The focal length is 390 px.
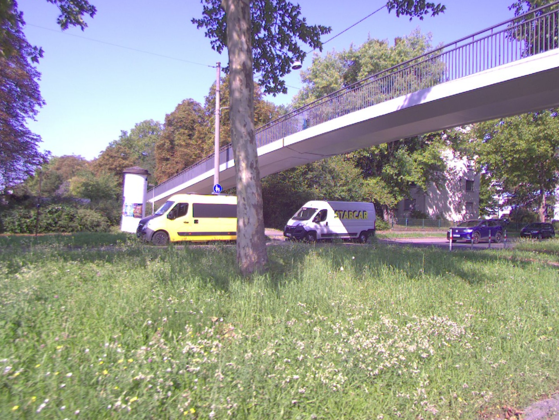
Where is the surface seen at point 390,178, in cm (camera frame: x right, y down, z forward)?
(1060, -292, 3701)

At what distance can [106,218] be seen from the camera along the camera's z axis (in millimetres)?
26059

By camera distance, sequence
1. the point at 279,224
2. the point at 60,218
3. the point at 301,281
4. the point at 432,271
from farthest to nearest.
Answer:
the point at 279,224 > the point at 60,218 > the point at 432,271 > the point at 301,281

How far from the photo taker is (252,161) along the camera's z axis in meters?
5.56

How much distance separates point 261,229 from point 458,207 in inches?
1969

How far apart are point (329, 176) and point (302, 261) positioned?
1046 inches

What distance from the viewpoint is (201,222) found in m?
18.8

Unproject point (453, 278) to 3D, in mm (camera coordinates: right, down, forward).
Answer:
(2735, 1032, 6064)

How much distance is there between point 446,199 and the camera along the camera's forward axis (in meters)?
48.7

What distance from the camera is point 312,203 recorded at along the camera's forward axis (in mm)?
22841

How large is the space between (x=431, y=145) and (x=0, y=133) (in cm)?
3106

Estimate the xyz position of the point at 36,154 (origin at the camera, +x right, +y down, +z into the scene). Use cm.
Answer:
(-1423, -312, 2258)

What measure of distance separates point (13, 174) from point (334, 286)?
26.0 meters

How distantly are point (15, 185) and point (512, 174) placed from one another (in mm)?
41344

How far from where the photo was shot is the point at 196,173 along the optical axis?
33.2 meters

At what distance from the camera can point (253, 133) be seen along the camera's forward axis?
550cm

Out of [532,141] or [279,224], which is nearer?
[279,224]

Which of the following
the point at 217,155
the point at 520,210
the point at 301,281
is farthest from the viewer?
the point at 520,210

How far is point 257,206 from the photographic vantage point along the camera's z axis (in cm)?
568

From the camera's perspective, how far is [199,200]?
18.7 m

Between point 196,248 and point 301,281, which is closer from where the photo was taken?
point 301,281

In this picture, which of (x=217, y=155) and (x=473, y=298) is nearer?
(x=473, y=298)

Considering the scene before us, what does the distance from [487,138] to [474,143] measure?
1.28 metres
